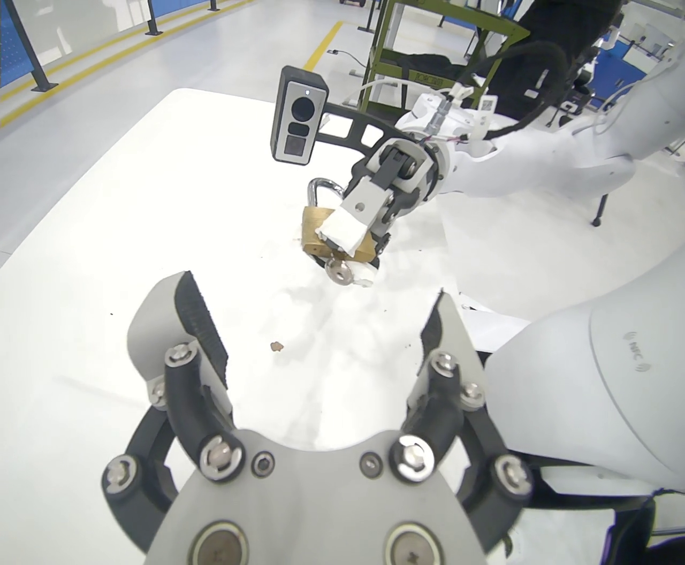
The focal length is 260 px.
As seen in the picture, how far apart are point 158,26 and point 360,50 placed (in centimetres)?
225.2

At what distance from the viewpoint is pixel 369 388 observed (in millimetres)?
277

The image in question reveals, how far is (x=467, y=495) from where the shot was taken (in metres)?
0.07

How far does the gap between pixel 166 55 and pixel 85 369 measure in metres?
3.07

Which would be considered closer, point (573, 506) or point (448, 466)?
point (448, 466)

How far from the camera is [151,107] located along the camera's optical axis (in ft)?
5.35

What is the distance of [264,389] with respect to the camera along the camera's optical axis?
0.26 metres

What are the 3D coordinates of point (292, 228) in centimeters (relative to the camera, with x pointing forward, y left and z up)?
(38.4, 4.7, 8.5)

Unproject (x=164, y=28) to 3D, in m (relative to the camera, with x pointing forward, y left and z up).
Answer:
(2.440, 1.691, 2.725)

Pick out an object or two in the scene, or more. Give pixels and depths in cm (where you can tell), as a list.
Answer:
- small brown crumb [275, 345]: 28.5 cm
- silver key [341, 272]: 15.0 cm
- brass padlock [315, 227]: 15.2 cm
- silver shackle [324, 188]

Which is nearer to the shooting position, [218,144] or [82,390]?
[82,390]

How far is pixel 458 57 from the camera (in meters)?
3.31

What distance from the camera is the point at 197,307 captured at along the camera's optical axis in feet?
0.33

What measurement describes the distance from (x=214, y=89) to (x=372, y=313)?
2.38 metres

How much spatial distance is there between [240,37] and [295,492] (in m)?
3.88

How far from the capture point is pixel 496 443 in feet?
0.24

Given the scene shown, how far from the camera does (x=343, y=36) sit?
3.15 m

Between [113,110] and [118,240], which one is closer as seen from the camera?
[118,240]
